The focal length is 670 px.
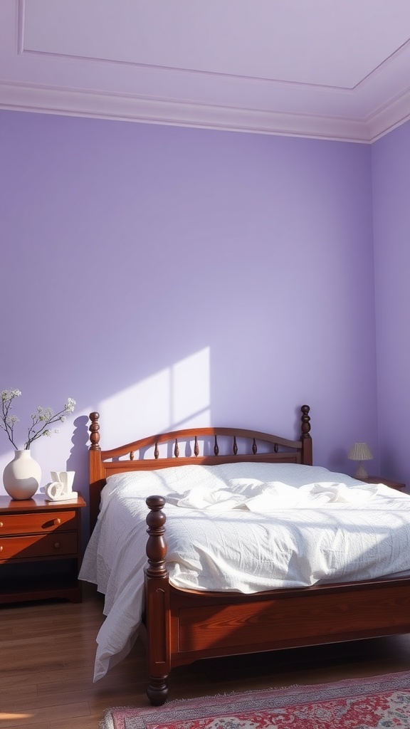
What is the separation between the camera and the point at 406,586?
262 cm

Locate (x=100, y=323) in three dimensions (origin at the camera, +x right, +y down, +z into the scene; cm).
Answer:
(-64, -25, 411)

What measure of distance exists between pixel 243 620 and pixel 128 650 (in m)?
0.44

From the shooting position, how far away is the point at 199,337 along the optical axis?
14.1 ft

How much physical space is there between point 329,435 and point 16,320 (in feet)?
7.14

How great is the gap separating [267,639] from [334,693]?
0.97ft

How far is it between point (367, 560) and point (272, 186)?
2.74 meters

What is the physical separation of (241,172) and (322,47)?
1065mm

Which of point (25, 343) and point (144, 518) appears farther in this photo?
point (25, 343)

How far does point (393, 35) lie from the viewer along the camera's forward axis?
11.2 ft

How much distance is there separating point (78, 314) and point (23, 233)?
0.58 m

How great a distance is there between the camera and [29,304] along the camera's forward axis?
3992 millimetres

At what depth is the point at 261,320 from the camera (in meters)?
4.41

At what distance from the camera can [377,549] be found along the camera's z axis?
101 inches

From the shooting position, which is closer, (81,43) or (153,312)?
(81,43)

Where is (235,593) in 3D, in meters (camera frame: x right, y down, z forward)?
(0.11, 0.83, 2.42)

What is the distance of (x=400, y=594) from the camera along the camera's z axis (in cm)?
262

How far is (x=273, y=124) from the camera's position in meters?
4.43

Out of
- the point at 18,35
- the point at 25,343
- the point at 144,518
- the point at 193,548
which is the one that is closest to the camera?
the point at 193,548

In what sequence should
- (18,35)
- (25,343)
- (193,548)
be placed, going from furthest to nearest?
(25,343), (18,35), (193,548)

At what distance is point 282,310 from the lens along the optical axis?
4.46m

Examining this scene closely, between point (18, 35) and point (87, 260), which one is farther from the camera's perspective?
point (87, 260)

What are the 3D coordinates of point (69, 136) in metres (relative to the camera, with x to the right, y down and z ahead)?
(-0.83, -1.40, 4.10)
